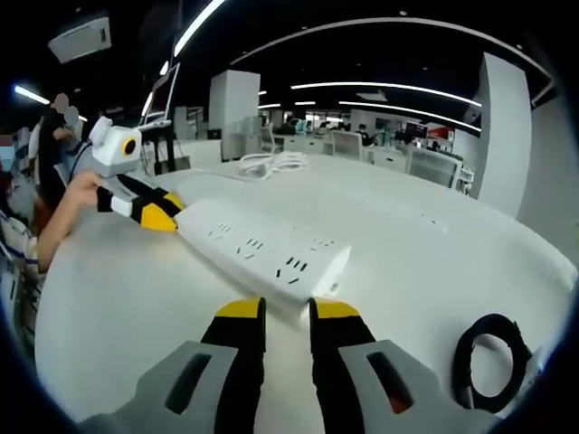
how about the point at (x=440, y=282), is it farther than 40 centimeters from the camera
(Y/N) N
how about the point at (x=310, y=370), is it farther than 6 centimeters from the camera
(Y/N) Y
how about the point at (x=153, y=100), is it farther than 40 centimeters from the camera
(Y/N) Y
how about the point at (x=213, y=315), is it farther than 20 centimeters from the camera
(Y/N) N
how about the point at (x=308, y=148), is it farther than 200 centimeters from the camera
(Y/N) Y
